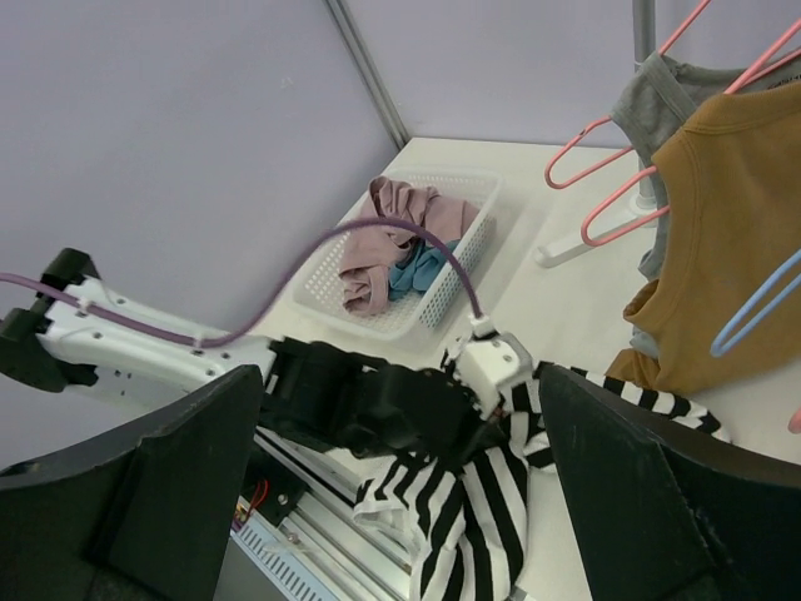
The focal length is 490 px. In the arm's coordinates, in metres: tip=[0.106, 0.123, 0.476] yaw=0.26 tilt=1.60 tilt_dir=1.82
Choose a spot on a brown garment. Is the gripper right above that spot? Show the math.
Brown garment: at (730, 168)
Where the gripper would land: below the image
Offset right in the image ≈ 0.179 m
Offset up in the image ≈ 0.194 m
Image right, in the arm's axes = (cos(yaw), sin(yaw)) = (cos(0.26), sin(0.26)) = (0.966, 0.257)
Image up, in the arm's axes = (-sin(yaw), cos(yaw)) = (-0.257, 0.966)
Move = offset right · image right + offset up · image up = 0.179 · (0.966, 0.257) + 0.194 · (-0.257, 0.966) = (0.123, 0.233) m
Goal = tip + move = (0.106, 0.123) + (0.123, 0.233) = (0.229, 0.356) m
Length of the move = √(0.123² + 0.233²) = 0.263 m
Lined up (within 0.02 m)? 0.263 ≥ 0.02, so no
